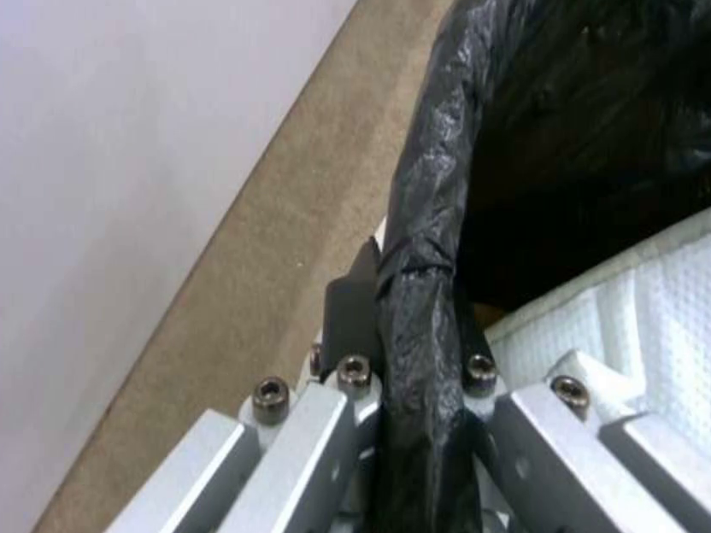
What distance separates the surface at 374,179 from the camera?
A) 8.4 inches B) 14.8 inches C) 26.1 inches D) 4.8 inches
C) 26.1 inches
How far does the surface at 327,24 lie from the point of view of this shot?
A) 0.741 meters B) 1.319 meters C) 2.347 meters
A) 0.741 meters
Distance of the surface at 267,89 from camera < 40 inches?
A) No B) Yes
B) Yes
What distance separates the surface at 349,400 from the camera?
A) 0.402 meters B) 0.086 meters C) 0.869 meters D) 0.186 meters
B) 0.086 meters
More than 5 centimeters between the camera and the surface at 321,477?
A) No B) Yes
B) Yes
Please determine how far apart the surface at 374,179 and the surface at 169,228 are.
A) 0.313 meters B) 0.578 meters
A) 0.313 meters
